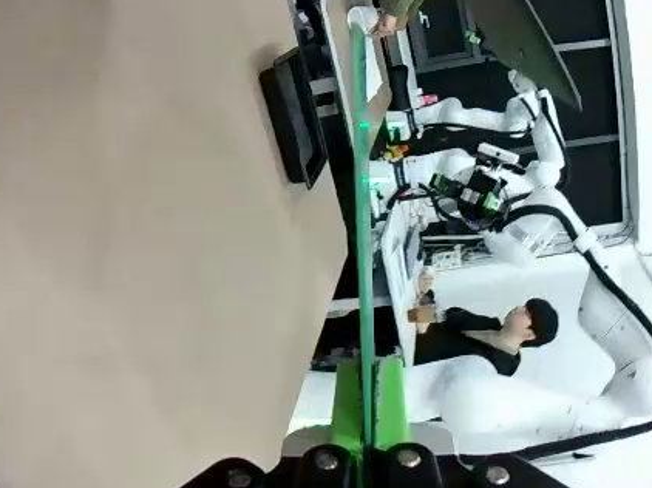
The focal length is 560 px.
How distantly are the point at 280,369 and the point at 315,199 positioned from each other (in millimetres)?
334

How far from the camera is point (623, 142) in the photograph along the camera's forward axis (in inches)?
171.91

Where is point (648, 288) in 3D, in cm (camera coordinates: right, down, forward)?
(263.4, 36.9, 406.3)

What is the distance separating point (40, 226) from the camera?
32.2 centimetres

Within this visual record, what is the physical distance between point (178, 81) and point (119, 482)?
36.2 centimetres

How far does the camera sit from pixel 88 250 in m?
0.366

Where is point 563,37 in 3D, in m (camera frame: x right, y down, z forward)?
(1.952, -1.730, 4.157)

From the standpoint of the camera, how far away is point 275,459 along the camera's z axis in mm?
606

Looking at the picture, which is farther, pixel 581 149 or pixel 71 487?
pixel 581 149

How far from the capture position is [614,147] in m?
4.453

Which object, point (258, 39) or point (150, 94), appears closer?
point (150, 94)

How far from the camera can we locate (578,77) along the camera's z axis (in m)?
4.259

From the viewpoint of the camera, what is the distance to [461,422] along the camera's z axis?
2.976 feet

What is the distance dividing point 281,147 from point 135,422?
0.474 m

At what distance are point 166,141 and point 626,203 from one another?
507.2 centimetres

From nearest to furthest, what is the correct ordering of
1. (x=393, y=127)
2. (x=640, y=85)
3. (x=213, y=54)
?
1. (x=213, y=54)
2. (x=393, y=127)
3. (x=640, y=85)

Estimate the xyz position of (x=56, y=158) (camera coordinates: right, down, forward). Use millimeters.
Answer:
(-181, -56, 342)

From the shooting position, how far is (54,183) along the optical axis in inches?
13.35

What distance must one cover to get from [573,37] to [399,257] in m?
3.082

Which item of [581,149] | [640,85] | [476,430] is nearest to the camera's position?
[476,430]

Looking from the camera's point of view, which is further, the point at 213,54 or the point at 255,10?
the point at 255,10

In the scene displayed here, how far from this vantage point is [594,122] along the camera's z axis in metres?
4.404
